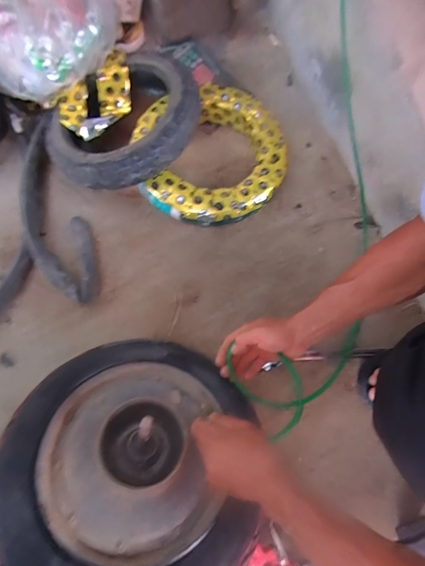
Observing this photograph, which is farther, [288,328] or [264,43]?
[264,43]

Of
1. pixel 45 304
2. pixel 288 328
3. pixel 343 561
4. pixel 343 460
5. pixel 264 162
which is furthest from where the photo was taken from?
pixel 264 162

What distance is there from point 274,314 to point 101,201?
0.488 m

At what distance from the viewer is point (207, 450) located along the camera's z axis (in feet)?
1.341

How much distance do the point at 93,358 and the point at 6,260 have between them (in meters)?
0.361

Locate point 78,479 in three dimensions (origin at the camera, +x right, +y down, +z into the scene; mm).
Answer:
(-176, 258, 408)

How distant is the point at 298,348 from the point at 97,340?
38.9 centimetres

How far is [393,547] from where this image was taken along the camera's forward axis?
0.301 meters

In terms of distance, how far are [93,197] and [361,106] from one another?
619 millimetres

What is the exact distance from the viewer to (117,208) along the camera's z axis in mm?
747

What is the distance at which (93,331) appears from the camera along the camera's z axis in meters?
0.630

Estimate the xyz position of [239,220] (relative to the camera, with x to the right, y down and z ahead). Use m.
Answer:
(0.062, -0.145, 0.719)

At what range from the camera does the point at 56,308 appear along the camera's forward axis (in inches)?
25.78

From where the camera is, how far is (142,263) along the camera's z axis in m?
0.704

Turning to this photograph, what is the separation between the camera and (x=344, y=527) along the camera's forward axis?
0.316m

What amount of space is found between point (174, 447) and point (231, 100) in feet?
2.599

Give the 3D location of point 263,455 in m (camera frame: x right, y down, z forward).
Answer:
(0.065, 0.219, 0.392)

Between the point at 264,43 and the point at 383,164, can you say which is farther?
the point at 264,43

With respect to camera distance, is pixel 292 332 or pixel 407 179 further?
pixel 407 179

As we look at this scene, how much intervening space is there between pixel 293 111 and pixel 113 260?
0.664 m

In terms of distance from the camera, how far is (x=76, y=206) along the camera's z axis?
732mm

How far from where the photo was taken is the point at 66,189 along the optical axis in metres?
0.740

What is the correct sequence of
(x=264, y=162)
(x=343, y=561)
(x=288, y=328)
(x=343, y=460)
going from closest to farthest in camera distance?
(x=343, y=561) → (x=288, y=328) → (x=343, y=460) → (x=264, y=162)
